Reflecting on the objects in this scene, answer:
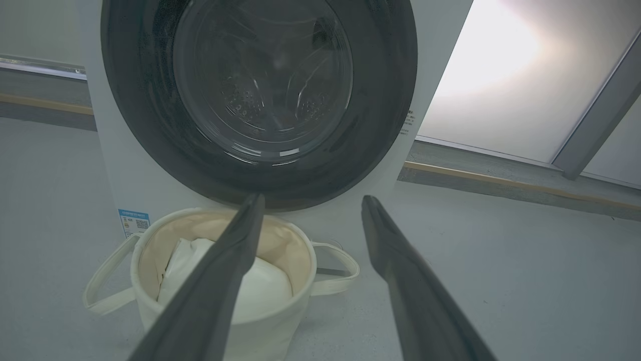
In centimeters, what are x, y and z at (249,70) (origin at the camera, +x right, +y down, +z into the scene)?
(-12.1, -18.3, 43.6)

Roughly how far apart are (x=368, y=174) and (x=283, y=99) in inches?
8.40

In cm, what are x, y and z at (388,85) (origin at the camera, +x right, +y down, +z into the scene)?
(11.3, -14.1, 39.3)

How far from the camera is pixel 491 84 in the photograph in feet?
4.488

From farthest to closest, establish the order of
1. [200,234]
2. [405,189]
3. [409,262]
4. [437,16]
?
[405,189], [200,234], [437,16], [409,262]

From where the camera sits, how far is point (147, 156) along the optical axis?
1.569 feet

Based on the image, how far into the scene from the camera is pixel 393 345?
53.6 centimetres

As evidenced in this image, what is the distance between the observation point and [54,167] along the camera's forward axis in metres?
0.852

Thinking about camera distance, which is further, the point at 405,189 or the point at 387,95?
the point at 405,189

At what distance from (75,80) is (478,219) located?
6.435 feet

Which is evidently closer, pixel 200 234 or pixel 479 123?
pixel 200 234

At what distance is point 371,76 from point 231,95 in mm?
256

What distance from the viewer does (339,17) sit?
36.3cm

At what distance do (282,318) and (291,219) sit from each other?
0.225 metres

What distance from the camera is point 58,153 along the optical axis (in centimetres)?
92.3

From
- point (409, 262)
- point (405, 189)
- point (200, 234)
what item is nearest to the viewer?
point (409, 262)

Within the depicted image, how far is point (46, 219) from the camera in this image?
0.658 m

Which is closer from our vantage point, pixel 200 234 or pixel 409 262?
pixel 409 262

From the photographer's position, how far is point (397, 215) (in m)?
0.988

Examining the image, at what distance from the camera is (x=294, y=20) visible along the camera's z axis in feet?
1.262

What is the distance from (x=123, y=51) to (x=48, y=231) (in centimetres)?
61.6

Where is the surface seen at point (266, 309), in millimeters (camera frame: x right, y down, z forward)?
(-99, 261, 473)

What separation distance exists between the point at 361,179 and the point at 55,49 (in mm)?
1530
